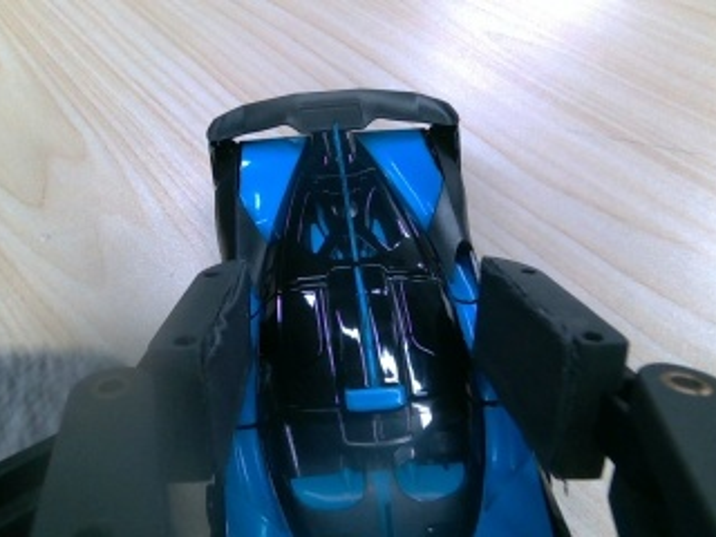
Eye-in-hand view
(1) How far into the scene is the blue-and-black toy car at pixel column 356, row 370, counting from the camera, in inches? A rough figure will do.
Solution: 3 in
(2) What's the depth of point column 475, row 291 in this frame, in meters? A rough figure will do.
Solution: 0.10 m
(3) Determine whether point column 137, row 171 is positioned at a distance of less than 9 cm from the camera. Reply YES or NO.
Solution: NO
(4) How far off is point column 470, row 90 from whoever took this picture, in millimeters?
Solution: 191 mm
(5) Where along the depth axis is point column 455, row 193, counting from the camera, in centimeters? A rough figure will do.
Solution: 11 cm
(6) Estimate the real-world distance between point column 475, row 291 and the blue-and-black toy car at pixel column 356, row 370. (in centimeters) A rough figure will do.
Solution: 3 cm
